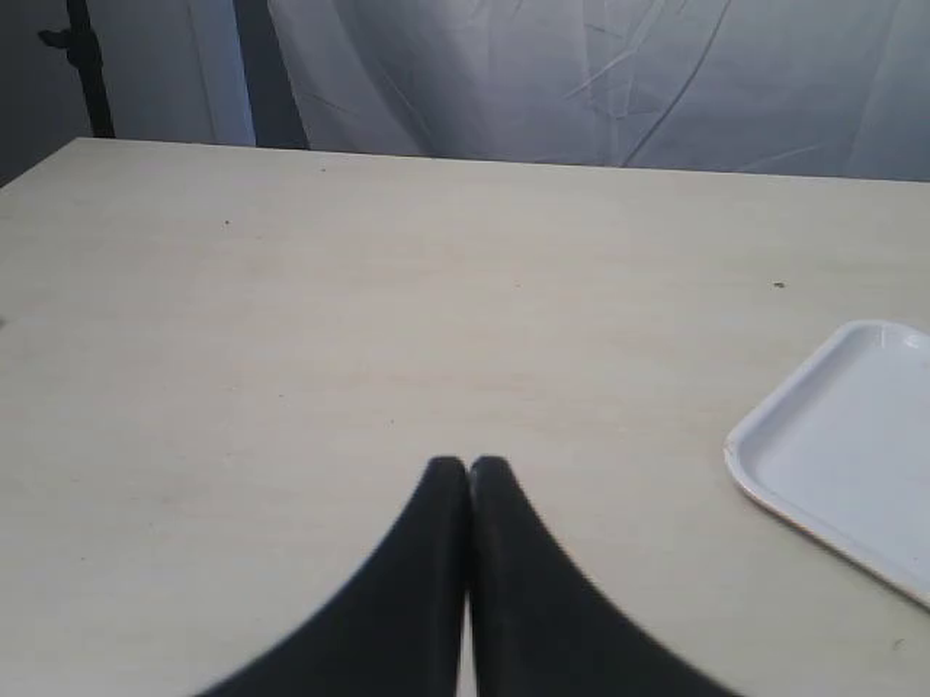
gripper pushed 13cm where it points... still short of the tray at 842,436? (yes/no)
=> Yes
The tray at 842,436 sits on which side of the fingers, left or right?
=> Easy: right.
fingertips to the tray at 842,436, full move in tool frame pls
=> Move the gripper 19.3cm to the right, 11.6cm down and 22.4cm forward.
